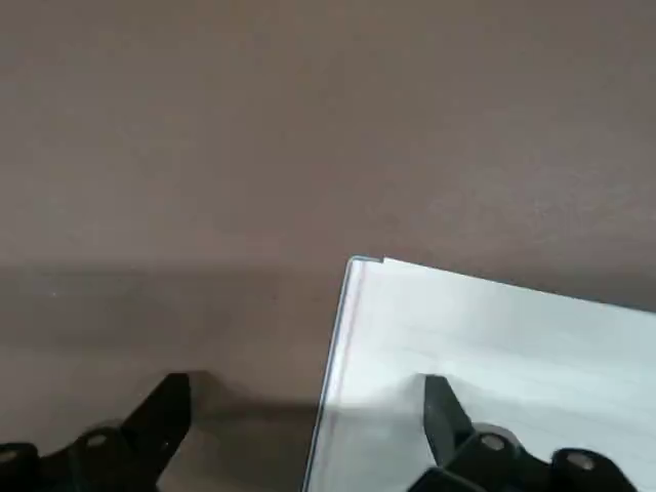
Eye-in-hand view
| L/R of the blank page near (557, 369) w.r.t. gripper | right |
